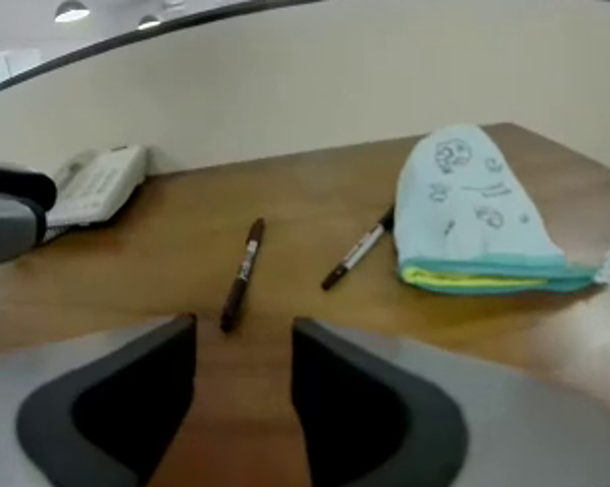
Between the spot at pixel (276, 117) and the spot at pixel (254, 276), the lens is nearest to the spot at pixel (254, 276).
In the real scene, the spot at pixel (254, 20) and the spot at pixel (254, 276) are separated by 39.6 cm, point to point.
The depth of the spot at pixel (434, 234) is 24.5 cm.
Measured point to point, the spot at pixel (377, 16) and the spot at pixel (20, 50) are 570.3 cm apart.
